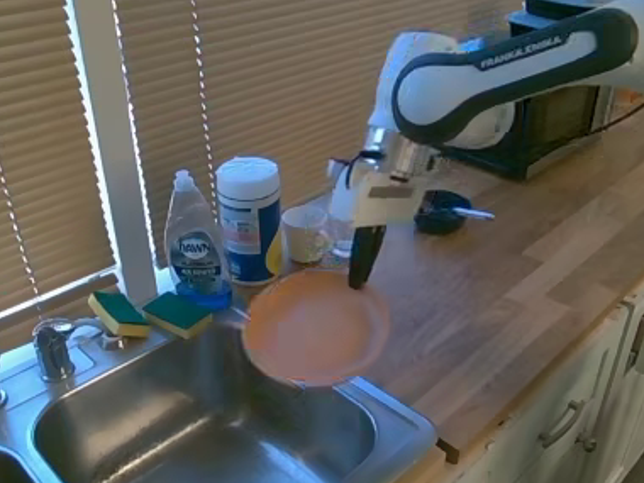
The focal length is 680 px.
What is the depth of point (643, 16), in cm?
65.9
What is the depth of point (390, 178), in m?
0.897
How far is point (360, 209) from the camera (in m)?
0.859
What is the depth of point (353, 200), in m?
0.847
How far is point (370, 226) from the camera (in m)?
0.919
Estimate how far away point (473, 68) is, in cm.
72.1
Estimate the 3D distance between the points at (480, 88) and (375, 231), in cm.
27.4
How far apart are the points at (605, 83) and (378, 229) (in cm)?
35.2
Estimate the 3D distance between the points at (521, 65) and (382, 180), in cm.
24.2
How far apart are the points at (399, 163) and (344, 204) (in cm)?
9.4
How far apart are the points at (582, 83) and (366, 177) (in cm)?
26.8
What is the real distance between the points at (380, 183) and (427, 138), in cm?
13.5
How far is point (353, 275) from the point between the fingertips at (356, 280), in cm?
1.1
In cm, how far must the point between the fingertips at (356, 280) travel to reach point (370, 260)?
3.7
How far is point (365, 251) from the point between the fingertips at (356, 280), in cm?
5.1
